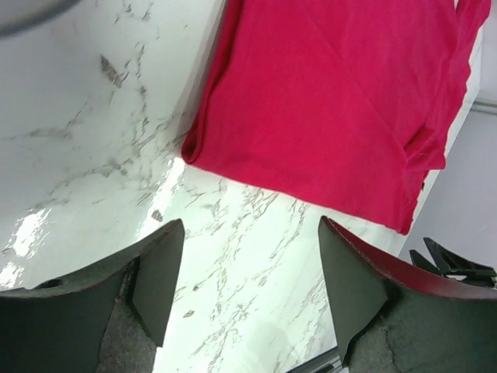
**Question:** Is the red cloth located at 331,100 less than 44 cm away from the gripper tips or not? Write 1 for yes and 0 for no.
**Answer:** 1

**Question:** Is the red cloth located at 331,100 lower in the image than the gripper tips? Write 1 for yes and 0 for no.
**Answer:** 0

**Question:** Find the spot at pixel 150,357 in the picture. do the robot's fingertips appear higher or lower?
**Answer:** higher

